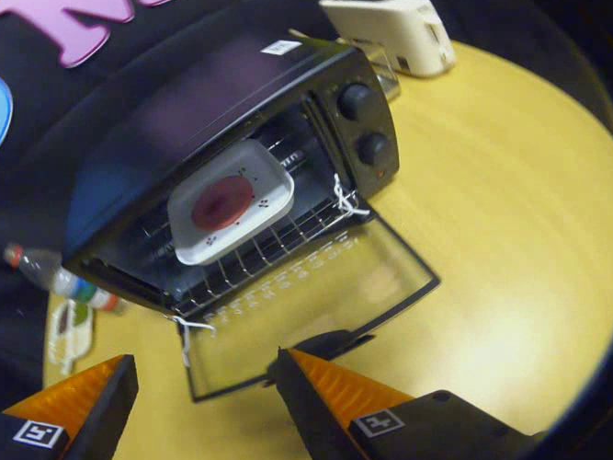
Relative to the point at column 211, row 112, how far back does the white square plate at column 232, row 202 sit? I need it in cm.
about 10.6 cm
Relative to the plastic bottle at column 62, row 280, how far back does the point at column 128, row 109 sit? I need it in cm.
about 16.5 cm
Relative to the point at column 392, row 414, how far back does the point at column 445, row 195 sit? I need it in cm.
about 24.8 cm
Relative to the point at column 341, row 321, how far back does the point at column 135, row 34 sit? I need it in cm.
about 8.1 cm
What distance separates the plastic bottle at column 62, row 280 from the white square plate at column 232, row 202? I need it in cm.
about 25.7 cm
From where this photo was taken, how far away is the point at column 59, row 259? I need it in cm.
about 29.5 cm
